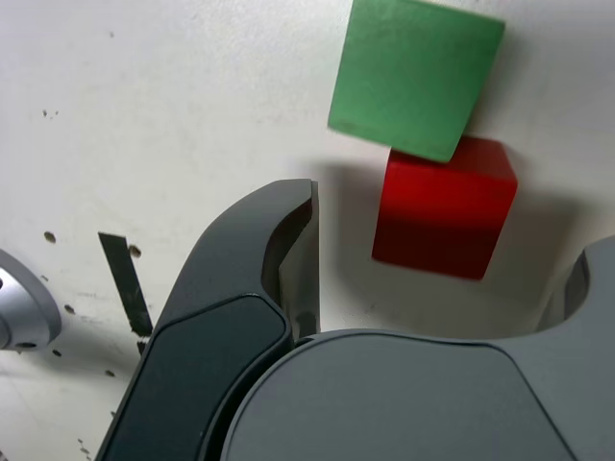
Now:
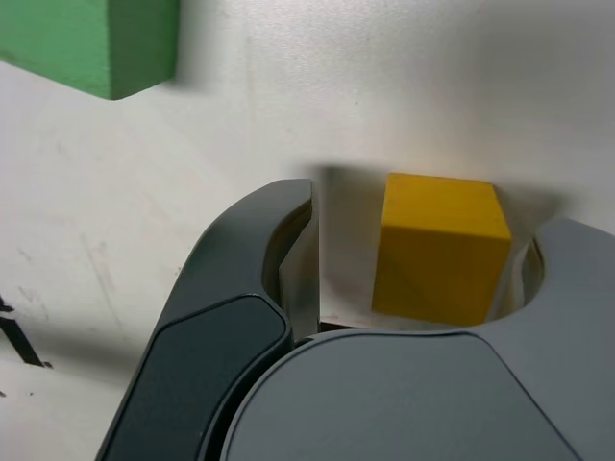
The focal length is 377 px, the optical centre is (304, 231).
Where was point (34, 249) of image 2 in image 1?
hidden
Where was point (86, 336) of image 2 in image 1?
hidden
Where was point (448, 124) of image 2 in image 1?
out of view
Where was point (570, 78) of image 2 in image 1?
out of view
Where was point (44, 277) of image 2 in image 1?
hidden
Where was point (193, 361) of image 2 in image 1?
on the gripper
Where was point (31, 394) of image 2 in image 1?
hidden
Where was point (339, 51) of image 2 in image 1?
out of view
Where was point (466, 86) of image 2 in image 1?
out of view
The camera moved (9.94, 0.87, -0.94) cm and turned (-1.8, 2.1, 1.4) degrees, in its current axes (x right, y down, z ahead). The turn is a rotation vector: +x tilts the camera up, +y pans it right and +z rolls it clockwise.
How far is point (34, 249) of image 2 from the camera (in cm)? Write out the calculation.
Match in image 1: hidden, so can't triangulate
Depth by eye ~ 23.4 cm
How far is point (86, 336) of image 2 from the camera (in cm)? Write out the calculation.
Match in image 1: hidden, so can't triangulate
Depth by eye ~ 27.8 cm
